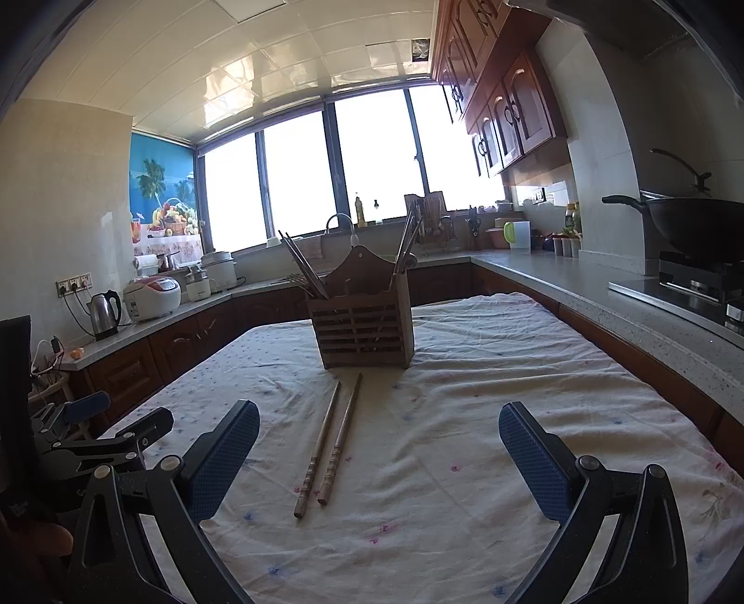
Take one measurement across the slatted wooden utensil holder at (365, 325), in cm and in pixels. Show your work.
Actual size ≈ 19.2 cm
Edge pixels: (354, 247), (364, 366)
Size in pixels = √((364 - 354)² + (366 - 247)²) = 119 px
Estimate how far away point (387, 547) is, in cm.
14.5
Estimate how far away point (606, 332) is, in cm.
34.4
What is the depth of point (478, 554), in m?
0.125
